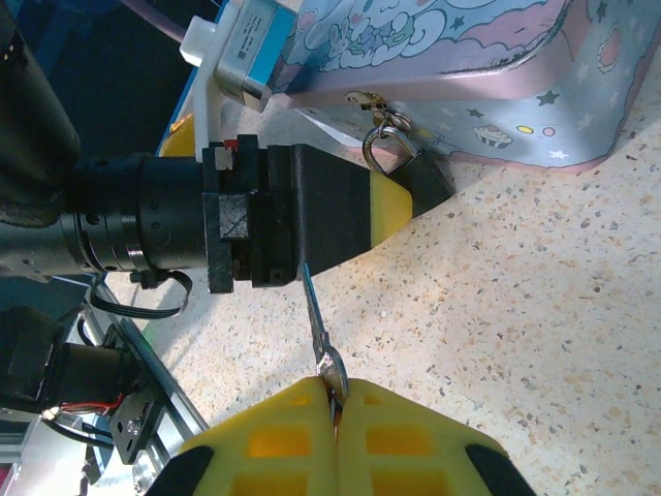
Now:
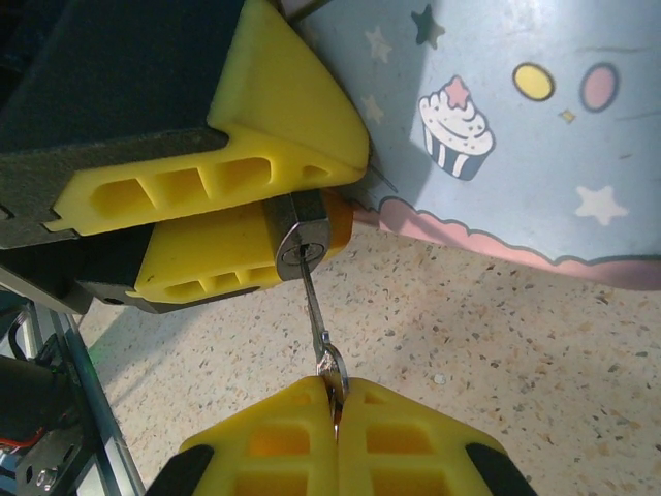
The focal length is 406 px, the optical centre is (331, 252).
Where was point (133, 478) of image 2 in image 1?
[196, 417]
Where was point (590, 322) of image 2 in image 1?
[469, 264]
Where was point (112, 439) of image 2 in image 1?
[174, 393]
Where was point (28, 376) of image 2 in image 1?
[100, 358]
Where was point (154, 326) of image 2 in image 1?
[189, 306]
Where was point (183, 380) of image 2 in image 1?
[218, 343]
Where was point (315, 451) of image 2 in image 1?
on the gripper
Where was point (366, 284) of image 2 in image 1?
hidden
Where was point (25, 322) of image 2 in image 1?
[86, 318]
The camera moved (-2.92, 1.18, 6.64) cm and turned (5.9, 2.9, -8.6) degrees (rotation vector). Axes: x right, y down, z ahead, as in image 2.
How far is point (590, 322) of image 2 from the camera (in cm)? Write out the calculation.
Same point in image 1: (469, 264)
Lens distortion: small
With the camera's turn undone = (469, 264) rotated by (-5.9, -2.9, 8.6) degrees = (441, 324)
Parallax in x = 441 - 590 = -149 px
Pixels from centre = 441 - 331 = 110 px
Depth = (focal length * move right - pixels from centre * move ahead) / parallax = (406 * (-2.92) - 110 * 6.64) / (-149) = (-1185.52 - 730.4) / (-149) = -1915.92 / (-149) = 12.9 cm
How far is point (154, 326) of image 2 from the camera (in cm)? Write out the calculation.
Same point in image 1: (189, 306)
Lens distortion: small
With the camera's turn undone = (189, 306) rotated by (-5.9, -2.9, 8.6) degrees = (153, 326)
Parallax in x = 153 - 154 = -1 px, too small to triangulate
Depth by eye ~ 30.3 cm
